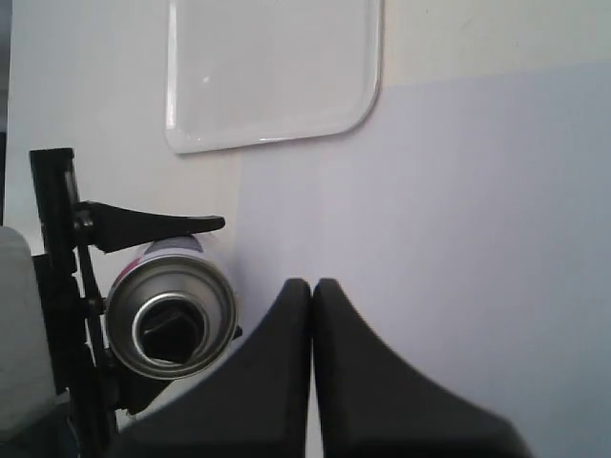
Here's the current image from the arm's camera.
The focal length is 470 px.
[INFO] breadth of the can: 6.4 cm
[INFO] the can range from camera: 23.4 cm
